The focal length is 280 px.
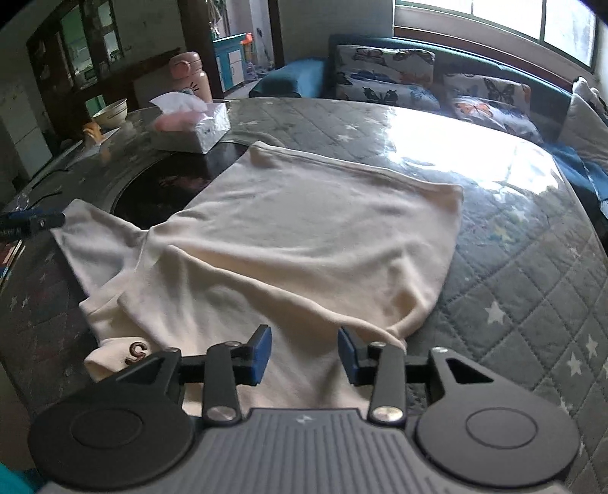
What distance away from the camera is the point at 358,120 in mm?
437

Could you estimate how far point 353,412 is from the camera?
0.057 metres

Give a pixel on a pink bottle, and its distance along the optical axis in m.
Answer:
[189, 76], 0.442 m

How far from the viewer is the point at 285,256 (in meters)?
0.235

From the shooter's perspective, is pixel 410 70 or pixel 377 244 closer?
pixel 377 244

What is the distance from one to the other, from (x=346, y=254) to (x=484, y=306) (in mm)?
127

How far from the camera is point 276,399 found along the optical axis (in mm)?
162

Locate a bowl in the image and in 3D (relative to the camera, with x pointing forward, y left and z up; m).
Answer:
[111, 110], at (0.584, 0.561, 0.442)

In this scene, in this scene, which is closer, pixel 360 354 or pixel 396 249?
pixel 360 354

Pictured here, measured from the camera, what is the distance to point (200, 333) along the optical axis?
0.195 m

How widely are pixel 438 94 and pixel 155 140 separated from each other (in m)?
1.652

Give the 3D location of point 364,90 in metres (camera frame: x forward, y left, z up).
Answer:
(1.322, -0.329, 0.952)

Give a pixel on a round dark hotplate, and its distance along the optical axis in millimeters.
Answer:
[167,182], 361 millimeters

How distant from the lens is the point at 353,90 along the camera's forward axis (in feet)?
4.381

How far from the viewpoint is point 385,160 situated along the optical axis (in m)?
0.345

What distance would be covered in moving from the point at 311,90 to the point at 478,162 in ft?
4.015

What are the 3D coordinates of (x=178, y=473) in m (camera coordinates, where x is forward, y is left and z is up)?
(0.036, 0.023, -0.038)

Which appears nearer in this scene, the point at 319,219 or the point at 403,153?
the point at 319,219

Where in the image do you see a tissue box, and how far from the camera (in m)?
(191,127), 0.367 m

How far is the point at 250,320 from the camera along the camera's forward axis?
202 millimetres

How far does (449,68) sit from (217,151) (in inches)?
66.44
